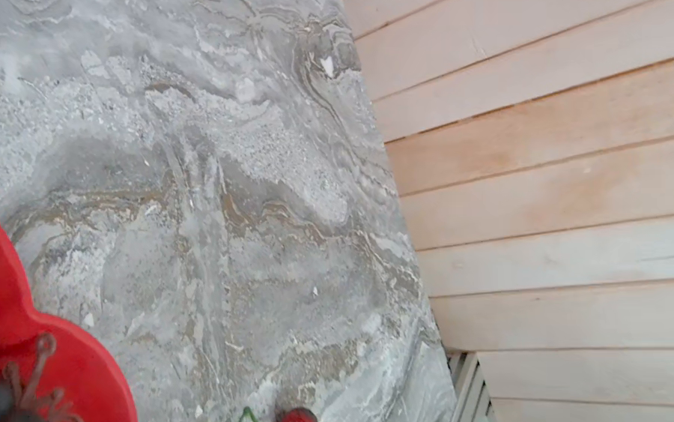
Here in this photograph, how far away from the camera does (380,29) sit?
58.7 centimetres

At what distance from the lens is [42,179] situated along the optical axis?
0.21 metres

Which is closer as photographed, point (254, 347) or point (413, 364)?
point (254, 347)

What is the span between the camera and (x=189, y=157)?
0.29m

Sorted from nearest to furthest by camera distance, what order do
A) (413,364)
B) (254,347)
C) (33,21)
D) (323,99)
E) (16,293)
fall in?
(16,293), (33,21), (254,347), (323,99), (413,364)

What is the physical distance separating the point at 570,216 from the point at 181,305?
1.516 feet

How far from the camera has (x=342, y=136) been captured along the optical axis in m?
0.47

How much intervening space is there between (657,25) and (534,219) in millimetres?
201

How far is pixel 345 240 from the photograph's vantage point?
446mm

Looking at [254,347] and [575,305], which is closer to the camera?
[254,347]

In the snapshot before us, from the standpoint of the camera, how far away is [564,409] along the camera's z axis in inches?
26.96

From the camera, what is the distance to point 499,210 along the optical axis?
618mm

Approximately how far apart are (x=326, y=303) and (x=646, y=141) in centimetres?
35.3

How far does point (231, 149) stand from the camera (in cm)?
33.0

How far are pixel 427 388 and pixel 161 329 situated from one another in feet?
1.19

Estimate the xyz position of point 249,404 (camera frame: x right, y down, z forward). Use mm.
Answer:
(-57, 114, 310)

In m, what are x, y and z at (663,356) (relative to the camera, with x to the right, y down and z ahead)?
(0.340, 0.147, 0.614)

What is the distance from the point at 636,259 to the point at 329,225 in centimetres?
35.3

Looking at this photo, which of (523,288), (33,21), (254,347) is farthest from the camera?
(523,288)

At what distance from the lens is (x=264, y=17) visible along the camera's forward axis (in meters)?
0.39

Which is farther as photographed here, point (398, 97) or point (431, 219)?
point (431, 219)

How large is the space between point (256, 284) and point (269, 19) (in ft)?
0.64

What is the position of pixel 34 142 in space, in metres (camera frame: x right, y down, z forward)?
(-0.138, -0.029, 0.209)
